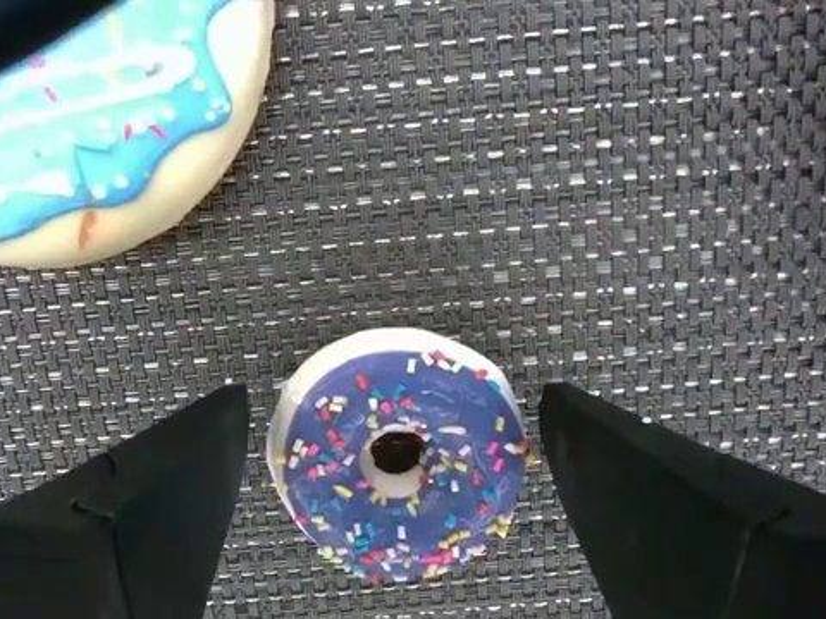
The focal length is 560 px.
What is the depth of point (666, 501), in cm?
7.0
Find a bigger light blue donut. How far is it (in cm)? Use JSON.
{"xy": [69, 119], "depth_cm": 7.8}
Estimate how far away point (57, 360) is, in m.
0.115
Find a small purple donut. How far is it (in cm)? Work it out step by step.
Location: (394, 454)
Edge pixels: (344, 340), (456, 563)
Span in the image = √((456 - 344)² + (563 - 340)²) = 250 px
Real span ≈ 4.7 cm
Distance = focal length × real span / span in the image = 560 × 4.7 / 250 = 10.5 cm
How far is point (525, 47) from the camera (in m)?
0.101
